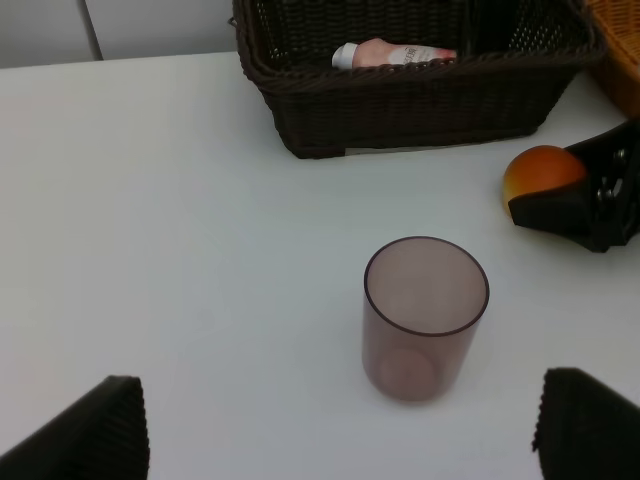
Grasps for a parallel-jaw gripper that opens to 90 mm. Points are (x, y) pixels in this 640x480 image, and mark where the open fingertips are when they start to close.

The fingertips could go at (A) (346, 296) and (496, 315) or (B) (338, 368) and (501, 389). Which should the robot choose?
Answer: A

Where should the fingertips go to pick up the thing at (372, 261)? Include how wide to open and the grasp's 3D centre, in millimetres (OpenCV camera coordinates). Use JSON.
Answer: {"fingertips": [[345, 290], [499, 327]], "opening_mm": 90, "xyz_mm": [59, 41, 356]}

